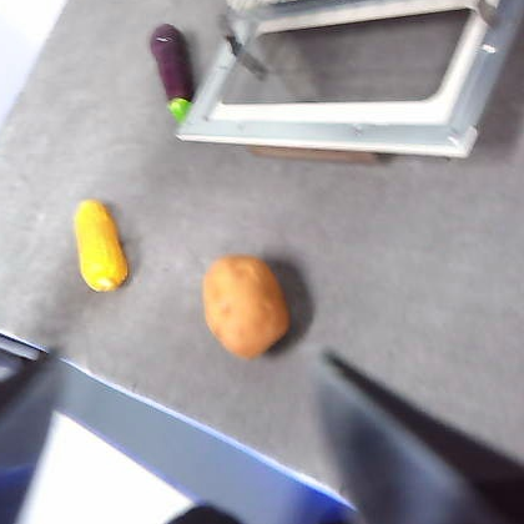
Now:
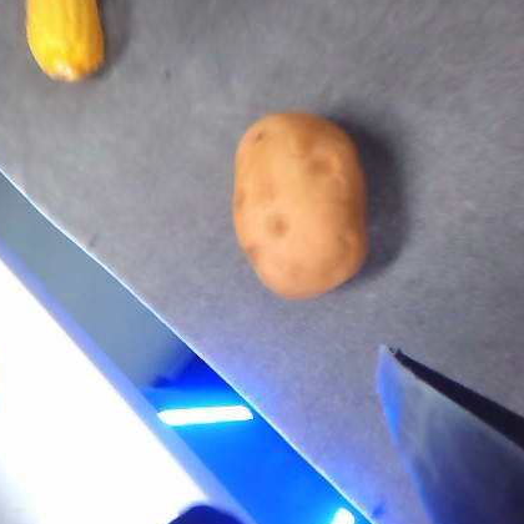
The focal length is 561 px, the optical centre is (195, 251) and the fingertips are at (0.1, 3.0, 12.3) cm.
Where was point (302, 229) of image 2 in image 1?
[239, 306]
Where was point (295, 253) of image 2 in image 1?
[239, 321]
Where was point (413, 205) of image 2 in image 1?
[311, 289]
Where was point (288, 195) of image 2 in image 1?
[228, 291]
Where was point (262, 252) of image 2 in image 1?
[222, 327]
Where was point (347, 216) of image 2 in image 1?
[263, 293]
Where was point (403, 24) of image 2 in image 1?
[283, 202]
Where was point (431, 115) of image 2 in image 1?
[308, 240]
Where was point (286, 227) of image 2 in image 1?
[230, 308]
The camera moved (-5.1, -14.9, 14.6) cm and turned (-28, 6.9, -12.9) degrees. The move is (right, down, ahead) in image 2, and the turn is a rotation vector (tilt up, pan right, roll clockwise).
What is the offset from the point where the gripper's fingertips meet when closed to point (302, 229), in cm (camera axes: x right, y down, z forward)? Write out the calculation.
Match in image 1: (239, 306)
Lens distortion: small
With the camera's turn undone = (239, 306) rotated by (28, -6.9, 12.9) degrees = (190, 23)
Parallax in y = 23 − 229 = -206 px
Pixels from centre = 23 − 251 = -228 px
Depth = (focal length × move down − pixels from centre × move ahead) / parallax = (561 × (-14.9) − (-228) × 14.6) / (-206) = (-8358.9 − (-3328.8)) / (-206) = -5030.1 / (-206) = 24.4 cm
Right of the camera = (x − centre x) × depth / focal length = (302 − 195) × 24.4 / 561 = 4.7 cm
Down from the camera = (y − centre y) × depth / focal length = (229 − 251) × 24.4 / 561 = -1.0 cm
Offset = (right, down, depth) − fingertips = (4.7, -1.0, 24.4) − (0.1, 3.0, 12.3) = (4.6, -4.0, 12.1) cm
Between the fingers? no
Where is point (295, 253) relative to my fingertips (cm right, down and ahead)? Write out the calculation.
Match in image 1: (239, 321)
Lens distortion: small
With the camera's turn undone = (239, 321) rotated by (28, -6.9, 12.9) degrees = (186, 40)
Parallax in y = 40 − 253 = -213 px
Pixels from centre = 40 − 251 = -211 px
Depth = (focal length × move down − pixels from centre × move ahead) / parallax = (561 × (-14.9) − (-211) × 14.6) / (-213) = (-8358.9 − (-3080.6)) / (-213) = -5278.3 / (-213) = 24.8 cm
Right of the camera = (x − centre x) × depth / focal length = (295 − 195) × 24.8 / 561 = 4.4 cm
Down from the camera = (y − centre y) × depth / focal length = (253 − 251) × 24.8 / 561 = 0.1 cm
Offset = (right, down, depth) − fingertips = (4.4, 0.1, 24.8) − (0.1, 3.0, 12.3) = (4.3, -2.9, 12.5) cm
Between the fingers? no
